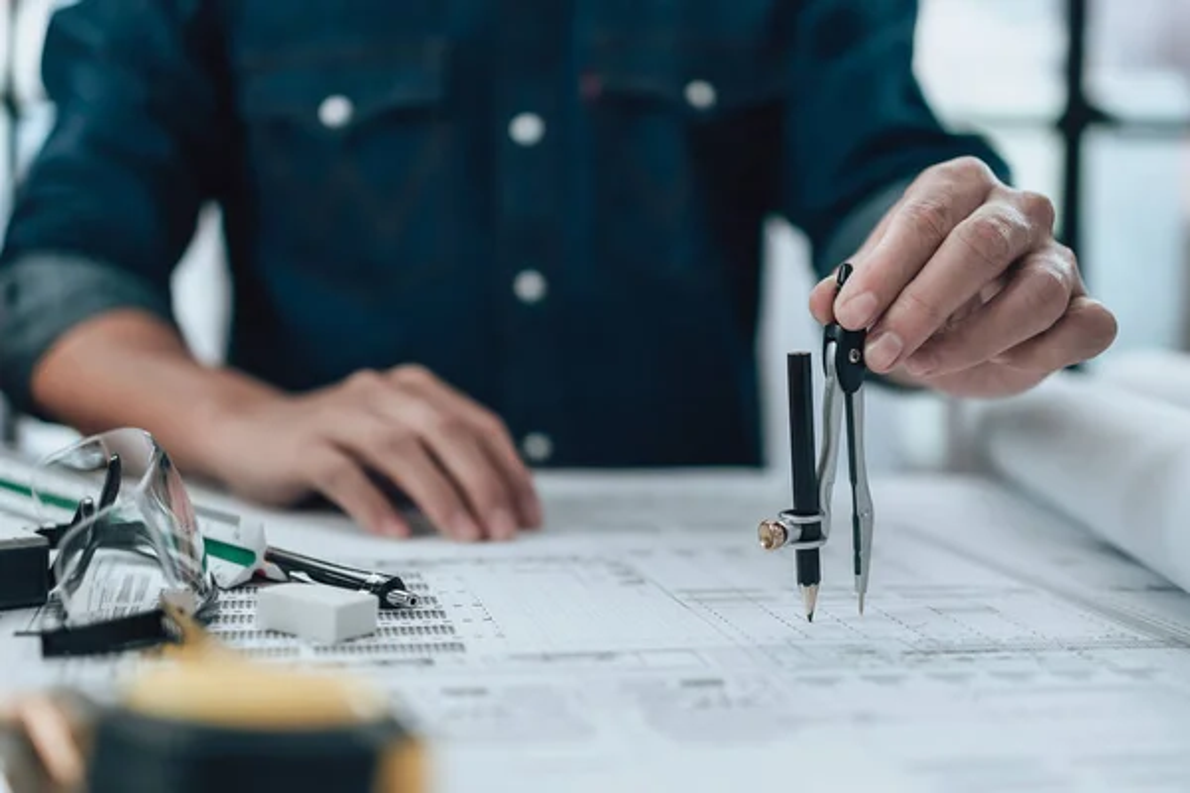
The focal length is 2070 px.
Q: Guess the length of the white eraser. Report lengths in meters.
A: Probably 0.040 metres.
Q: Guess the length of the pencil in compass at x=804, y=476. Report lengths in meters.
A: Probably 0.093 metres.
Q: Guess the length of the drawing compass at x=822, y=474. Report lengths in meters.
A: Probably 0.124 metres.
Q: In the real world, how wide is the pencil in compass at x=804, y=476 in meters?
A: It measures about 0.008 metres.
